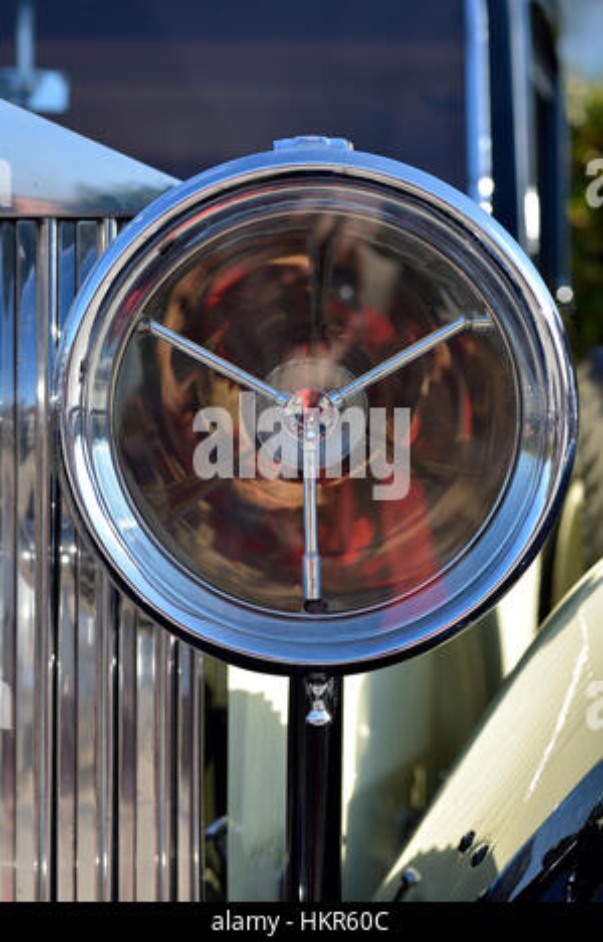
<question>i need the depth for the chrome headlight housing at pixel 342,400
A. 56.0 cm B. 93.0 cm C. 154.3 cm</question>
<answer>B</answer>
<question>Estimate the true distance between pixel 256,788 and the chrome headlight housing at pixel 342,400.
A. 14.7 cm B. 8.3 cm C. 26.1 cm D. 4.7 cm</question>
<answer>C</answer>
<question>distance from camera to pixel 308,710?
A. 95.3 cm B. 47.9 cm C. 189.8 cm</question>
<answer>A</answer>
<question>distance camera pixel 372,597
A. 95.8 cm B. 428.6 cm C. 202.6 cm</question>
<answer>A</answer>
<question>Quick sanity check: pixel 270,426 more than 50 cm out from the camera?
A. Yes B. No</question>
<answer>A</answer>
